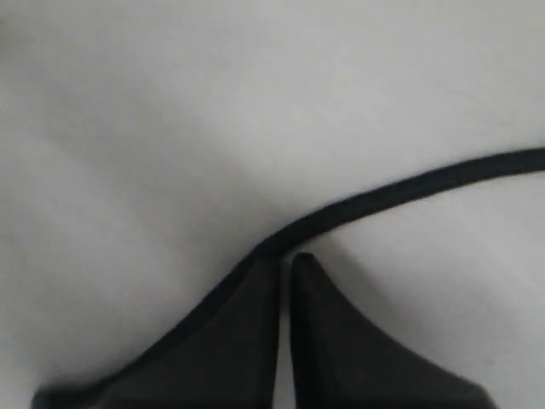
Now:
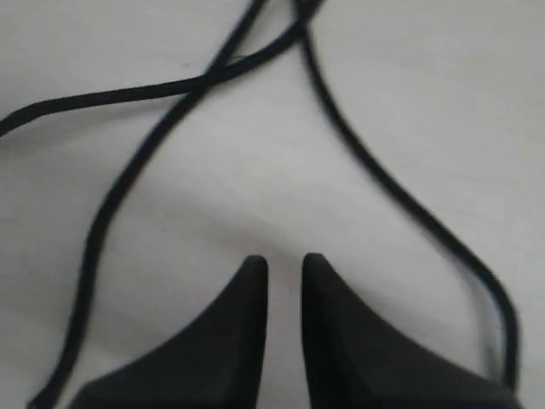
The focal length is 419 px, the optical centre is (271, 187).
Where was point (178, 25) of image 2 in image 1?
out of view
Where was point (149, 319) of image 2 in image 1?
out of view
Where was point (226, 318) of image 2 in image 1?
on the gripper
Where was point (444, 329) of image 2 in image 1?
out of view
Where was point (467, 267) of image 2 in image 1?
out of view
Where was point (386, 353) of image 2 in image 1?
on the gripper
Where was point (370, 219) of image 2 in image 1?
out of view
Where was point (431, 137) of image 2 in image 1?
out of view
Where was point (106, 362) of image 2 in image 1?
out of view
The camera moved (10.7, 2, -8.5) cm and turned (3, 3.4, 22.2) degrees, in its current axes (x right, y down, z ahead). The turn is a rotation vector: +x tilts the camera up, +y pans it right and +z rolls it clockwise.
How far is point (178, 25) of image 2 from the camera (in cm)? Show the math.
Match in image 1: out of view, so can't triangulate
Estimated depth ~ 22.1 cm
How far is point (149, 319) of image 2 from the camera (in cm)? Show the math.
Match in image 1: out of view, so can't triangulate
Estimated depth ~ 21.0 cm
